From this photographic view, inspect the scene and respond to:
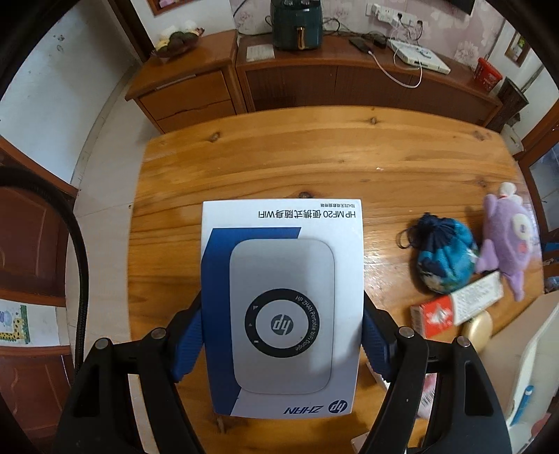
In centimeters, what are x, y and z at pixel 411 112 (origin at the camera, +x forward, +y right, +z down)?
(22.8, 18.6, -17.1)

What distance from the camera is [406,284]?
0.175m

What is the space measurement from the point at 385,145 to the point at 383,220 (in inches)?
3.78

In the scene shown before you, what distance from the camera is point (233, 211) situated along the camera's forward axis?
0.094 meters

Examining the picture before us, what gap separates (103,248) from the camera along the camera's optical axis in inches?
36.32

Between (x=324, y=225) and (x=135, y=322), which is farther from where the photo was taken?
(x=135, y=322)

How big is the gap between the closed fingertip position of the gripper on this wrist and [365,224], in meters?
0.112

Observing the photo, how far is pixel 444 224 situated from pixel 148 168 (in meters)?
0.354

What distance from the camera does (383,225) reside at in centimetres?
19.2

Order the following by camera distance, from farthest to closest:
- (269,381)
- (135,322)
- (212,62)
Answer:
(212,62)
(135,322)
(269,381)

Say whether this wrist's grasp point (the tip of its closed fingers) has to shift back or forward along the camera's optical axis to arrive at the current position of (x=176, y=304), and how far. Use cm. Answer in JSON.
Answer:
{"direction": "forward", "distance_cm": 6.0}

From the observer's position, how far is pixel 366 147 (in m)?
0.217

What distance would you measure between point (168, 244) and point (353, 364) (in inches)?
8.06

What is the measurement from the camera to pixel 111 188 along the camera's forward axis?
1.032 meters

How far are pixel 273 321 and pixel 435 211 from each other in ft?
0.691

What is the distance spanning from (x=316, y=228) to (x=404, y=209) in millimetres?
154

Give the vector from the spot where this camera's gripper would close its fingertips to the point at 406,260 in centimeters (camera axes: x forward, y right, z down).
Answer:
(5.1, 12.2, -0.8)

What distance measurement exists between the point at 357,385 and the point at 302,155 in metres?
0.240

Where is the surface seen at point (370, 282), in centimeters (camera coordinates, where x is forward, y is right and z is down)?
(18.0, 8.2, 4.5)

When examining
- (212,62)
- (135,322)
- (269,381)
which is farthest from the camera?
(212,62)

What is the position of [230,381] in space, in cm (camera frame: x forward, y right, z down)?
(8.0, -2.3, 6.9)

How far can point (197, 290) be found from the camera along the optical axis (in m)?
0.193

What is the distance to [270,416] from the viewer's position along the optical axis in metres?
0.075

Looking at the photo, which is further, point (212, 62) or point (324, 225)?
point (212, 62)

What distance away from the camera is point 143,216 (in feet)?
0.729

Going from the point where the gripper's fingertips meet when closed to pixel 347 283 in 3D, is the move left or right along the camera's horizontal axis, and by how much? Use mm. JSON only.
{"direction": "right", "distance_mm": 29}
